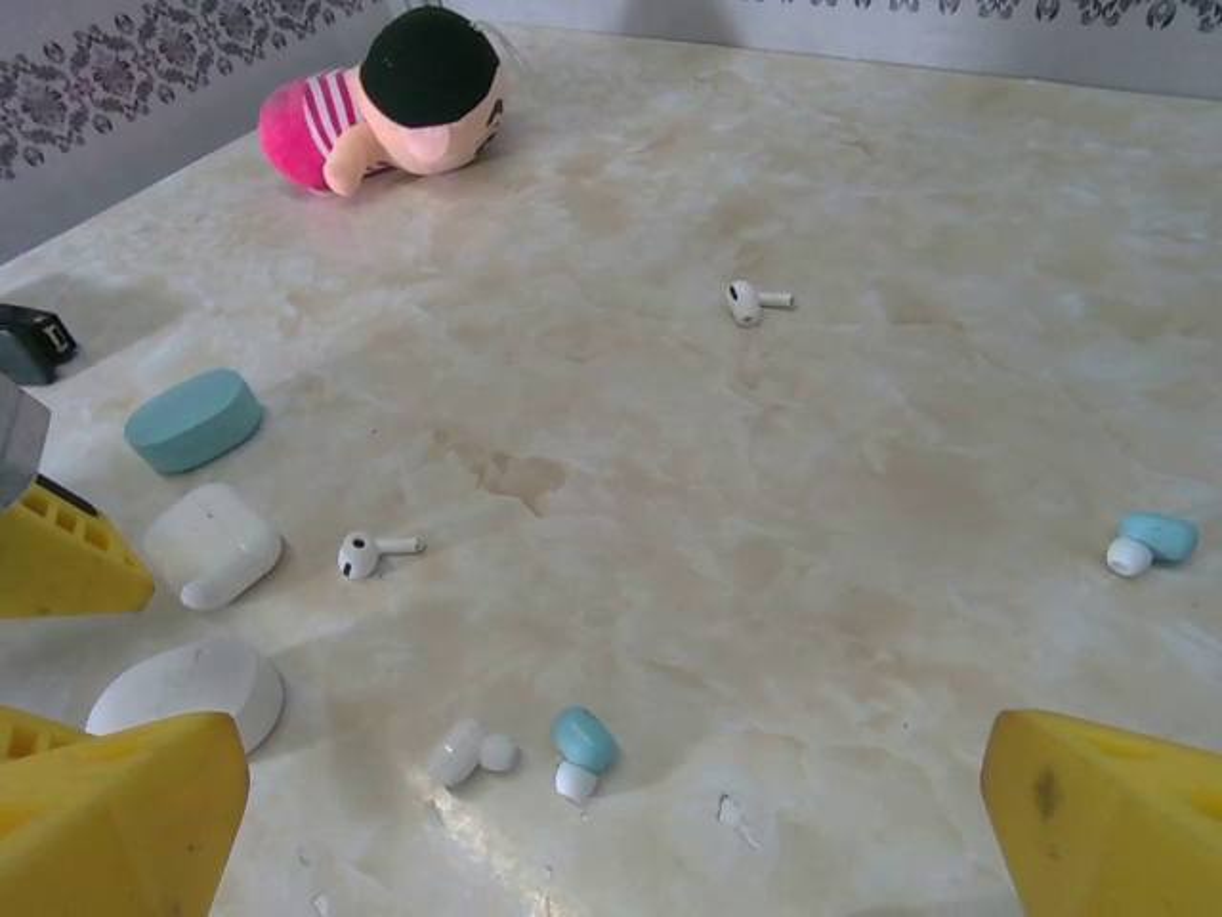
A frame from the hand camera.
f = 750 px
Prompt: Should a rope on the pale blue charging case located at (201, 419) be pulled leftwards to centre it in the frame?
Response: No

Prompt: If the photo were rotated a quarter turn clockwise, would the pale blue charging case located at (201, 419) end up nearer the bottom or top?
Response: Top

